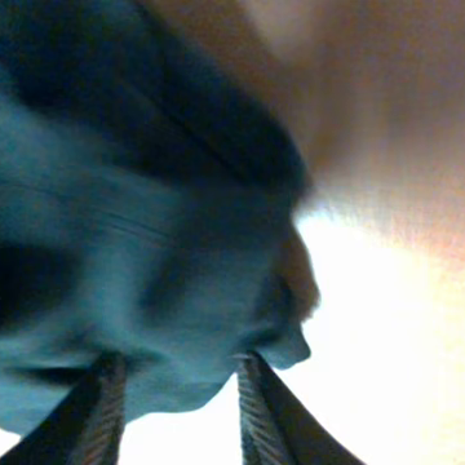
Distance and direction, both horizontal and vertical, from the gripper's aim to the dark cloth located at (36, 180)?
A. right: 1.6 in; up: 1.4 in
B. left: 1.6 in; up: 1.4 in
C. left: 1.6 in; down: 1.4 in
D. right: 1.6 in; down: 1.4 in
B
Compute the distance along the gripper's forward axis from the finger tips to the dark cloth.
A. 0.7 in
B. 1.6 in
C. 1.1 in
D. 0.5 in
B
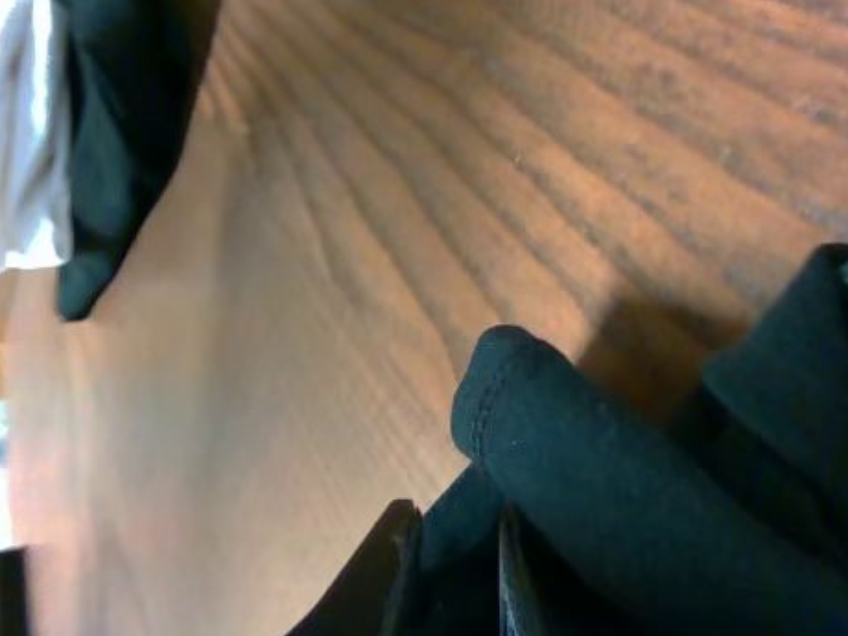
Distance and direction, both horizontal and vertical, from the gripper's aim to the dark cloth located at (128, 30)?
A. right: 5.7 in; down: 3.2 in
B. left: 5.7 in; up: 3.2 in
C. left: 5.7 in; down: 3.2 in
D. right: 5.7 in; up: 3.2 in
B
Compute the distance along the gripper's forward axis from the finger tips to the dark cloth located at (128, 30).
A. 18.1 in
B. 12.3 in
C. 5.7 in
D. 8.4 in
D
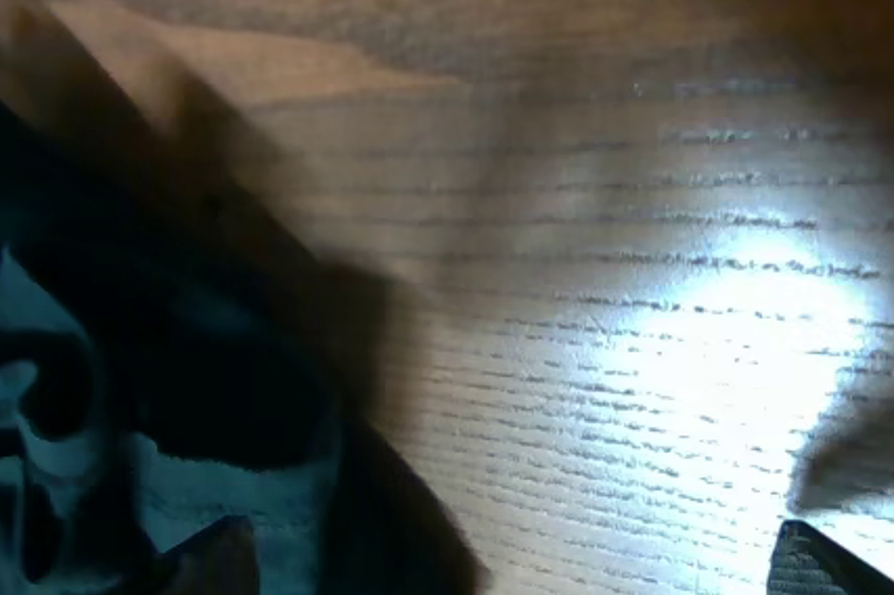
Distance and direction, both horizontal and vertical, from the gripper's aim to the dark cloth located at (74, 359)?
A. left: 3.0 in; up: 0.6 in
B. right: 3.0 in; up: 0.6 in
A
Compute the distance along the gripper's forward axis from the finger tips to the dark cloth.
A. 0.4 in
B. 2.3 in
C. 0.7 in
D. 1.3 in
D
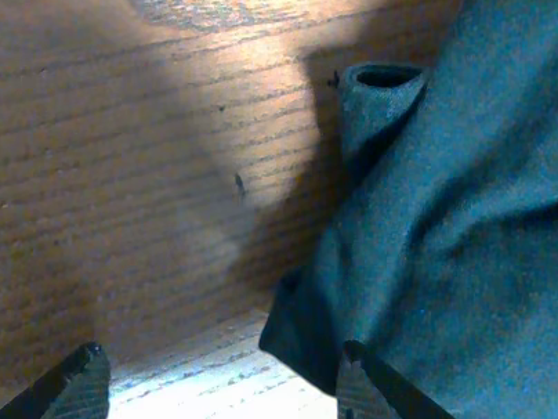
Distance and direction, both horizontal and vertical, from the gripper's aim to the dark cloth located at (475, 271)?
A. left: 2.4 in; up: 0.5 in
B. right: 2.4 in; up: 0.5 in
B
Compute the distance along the gripper's forward axis from the finger tips to the dark cloth located at (475, 271). Report lengths in inches.
0.6 in
